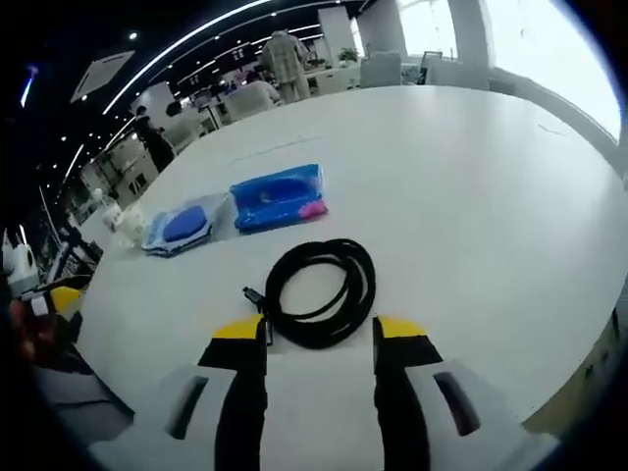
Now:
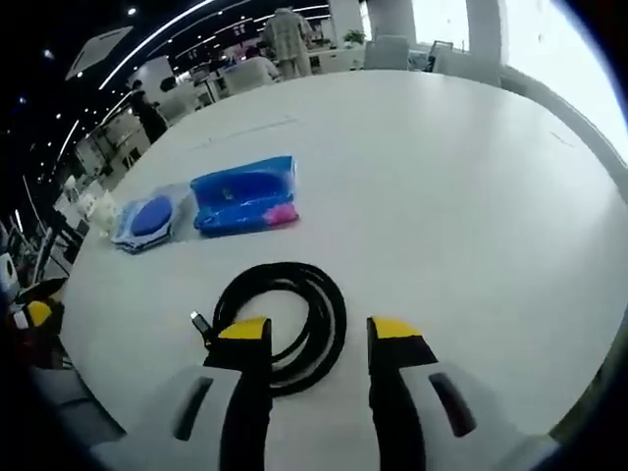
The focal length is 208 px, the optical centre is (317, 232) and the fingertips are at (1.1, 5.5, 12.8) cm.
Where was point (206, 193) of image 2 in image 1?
[245, 197]
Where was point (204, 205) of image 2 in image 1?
[243, 208]
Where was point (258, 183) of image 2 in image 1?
[290, 186]
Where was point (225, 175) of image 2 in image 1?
[262, 181]
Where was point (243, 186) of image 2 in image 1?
[278, 190]
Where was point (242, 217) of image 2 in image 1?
[279, 214]
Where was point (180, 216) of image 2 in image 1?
[217, 220]
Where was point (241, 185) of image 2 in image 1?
[276, 189]
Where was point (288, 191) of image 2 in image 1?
[317, 192]
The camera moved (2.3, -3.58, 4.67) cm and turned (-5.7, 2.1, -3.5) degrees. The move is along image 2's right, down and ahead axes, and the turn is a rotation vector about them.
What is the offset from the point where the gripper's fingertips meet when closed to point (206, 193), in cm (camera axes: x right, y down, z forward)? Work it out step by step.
Same point in image 1: (245, 197)
Lens distortion: too large to triangulate
Estimated depth ~ 21.5 cm
Right of the camera ~ -13.0 cm
Down from the camera ~ -4.5 cm
From the fingertips = (right, down, depth) - fingertips = (-13.0, -4.5, 21.5) - (1.1, 5.5, 12.8) = (-14.1, -10.0, 8.7) cm
Would the fingertips close on that exact spot? no
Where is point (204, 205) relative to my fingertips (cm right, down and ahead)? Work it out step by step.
Same point in image 1: (243, 208)
Lens distortion: too large to triangulate
Estimated depth ~ 21.8 cm
Right of the camera ~ -13.4 cm
Down from the camera ~ -3.2 cm
From the fingertips = (right, down, depth) - fingertips = (-13.4, -3.2, 21.8) - (1.1, 5.5, 12.8) = (-14.5, -8.7, 9.0) cm
Would the fingertips close on that exact spot? no
